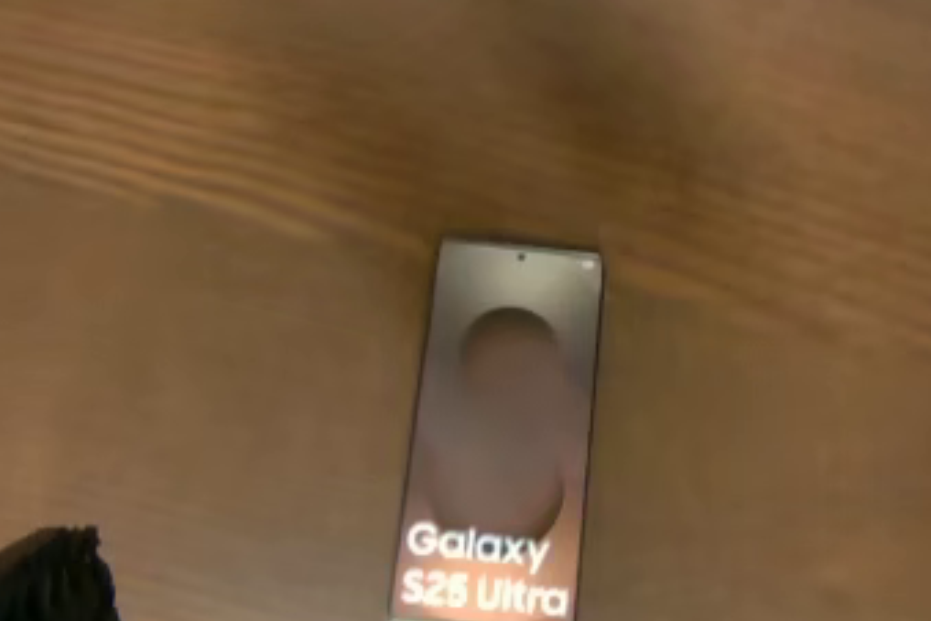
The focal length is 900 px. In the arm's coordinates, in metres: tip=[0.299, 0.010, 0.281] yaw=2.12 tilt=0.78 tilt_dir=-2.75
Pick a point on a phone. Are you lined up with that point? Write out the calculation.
Phone: at (509, 432)
Where the gripper would land if lowered vertically: (453, 562)
Error right in the picture: about 0.022 m
Error up in the picture: about 0.052 m
Picture right, in the arm's axes = (cos(yaw), sin(yaw)) = (cos(2.12), sin(2.12)) = (-0.522, 0.853)
Picture up, in the arm's axes = (-sin(yaw), cos(yaw)) = (-0.853, -0.522)
Move = error right * picture right + error up * picture up = 0.022 * (-0.522, 0.853) + 0.052 * (-0.853, -0.522) = (-0.056, -0.008) m
Goal = tip + move = (0.299, 0.010) + (-0.056, -0.008) = (0.243, 0.002) m
Length of the move = sqrt((-0.056)^2 + (-0.008)^2) = 0.057 m
Lined up (within 0.02 m)? 0.057 >= 0.02, so no
